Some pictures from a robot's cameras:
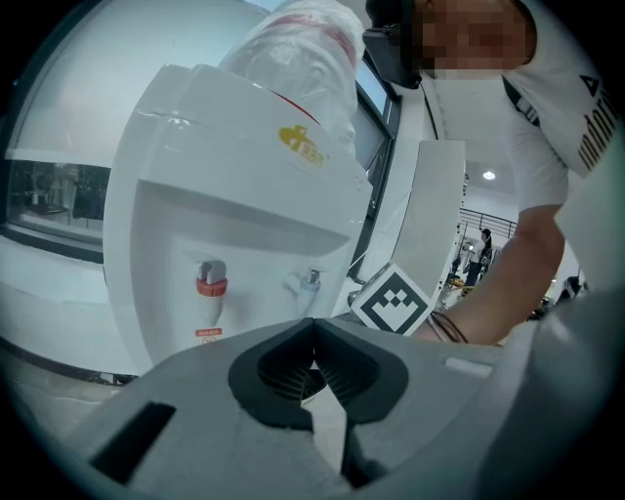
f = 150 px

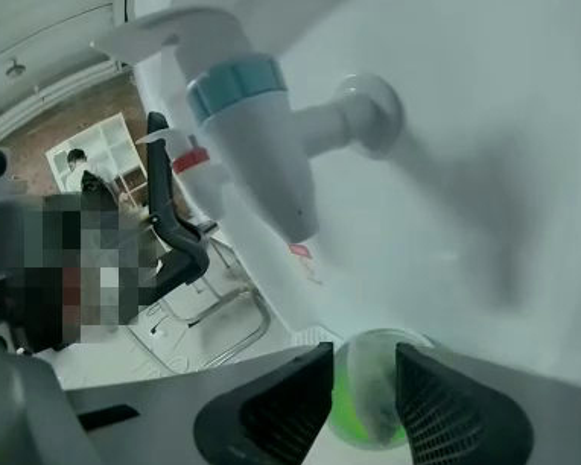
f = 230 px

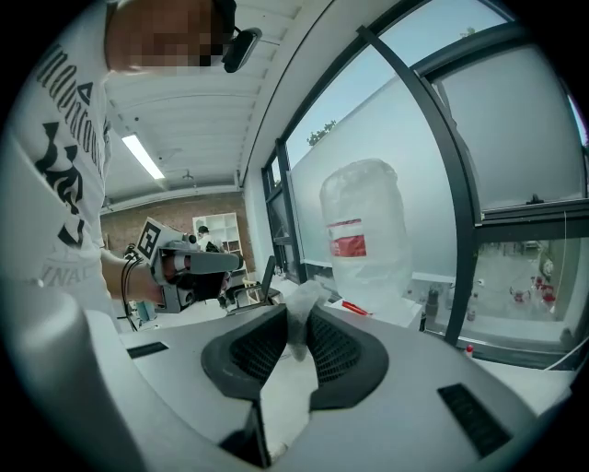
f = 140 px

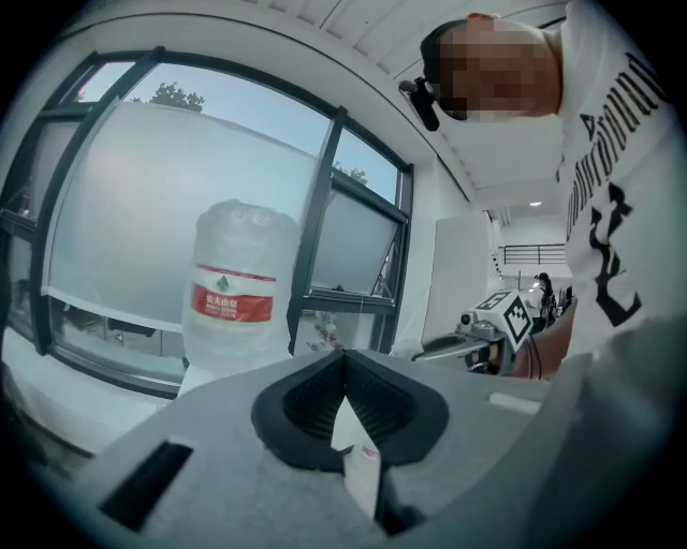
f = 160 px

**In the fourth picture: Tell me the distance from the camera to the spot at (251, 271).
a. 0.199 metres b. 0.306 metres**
b. 0.306 metres

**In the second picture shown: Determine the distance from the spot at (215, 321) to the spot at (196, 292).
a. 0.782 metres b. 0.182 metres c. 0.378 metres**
c. 0.378 metres

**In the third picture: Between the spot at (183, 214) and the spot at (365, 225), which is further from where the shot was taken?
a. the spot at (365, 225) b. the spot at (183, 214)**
b. the spot at (183, 214)

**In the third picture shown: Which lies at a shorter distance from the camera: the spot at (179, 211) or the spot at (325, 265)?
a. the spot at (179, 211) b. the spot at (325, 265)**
b. the spot at (325, 265)

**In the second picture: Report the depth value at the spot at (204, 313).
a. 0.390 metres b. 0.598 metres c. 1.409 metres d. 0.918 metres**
c. 1.409 metres

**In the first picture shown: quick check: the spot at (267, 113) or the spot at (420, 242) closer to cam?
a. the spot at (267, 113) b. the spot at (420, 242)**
a. the spot at (267, 113)

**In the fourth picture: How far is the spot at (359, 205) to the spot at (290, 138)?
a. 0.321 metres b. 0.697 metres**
b. 0.697 metres

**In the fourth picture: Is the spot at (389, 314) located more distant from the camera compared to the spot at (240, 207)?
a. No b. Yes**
b. Yes

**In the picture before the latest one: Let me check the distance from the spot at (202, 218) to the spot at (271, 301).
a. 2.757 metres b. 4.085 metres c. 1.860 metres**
a. 2.757 metres

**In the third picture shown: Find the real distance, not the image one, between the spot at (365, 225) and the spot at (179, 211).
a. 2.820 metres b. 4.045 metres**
b. 4.045 metres

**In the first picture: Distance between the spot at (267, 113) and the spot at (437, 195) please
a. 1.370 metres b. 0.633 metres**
a. 1.370 metres

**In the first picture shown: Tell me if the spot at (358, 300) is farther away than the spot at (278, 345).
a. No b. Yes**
b. Yes

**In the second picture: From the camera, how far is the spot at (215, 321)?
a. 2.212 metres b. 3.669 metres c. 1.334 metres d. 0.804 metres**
c. 1.334 metres

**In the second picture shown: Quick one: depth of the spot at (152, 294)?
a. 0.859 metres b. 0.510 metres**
a. 0.859 metres

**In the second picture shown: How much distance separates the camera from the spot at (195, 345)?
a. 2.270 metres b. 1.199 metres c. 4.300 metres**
b. 1.199 metres

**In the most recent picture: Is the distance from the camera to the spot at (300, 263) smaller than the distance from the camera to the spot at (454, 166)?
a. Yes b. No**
a. Yes

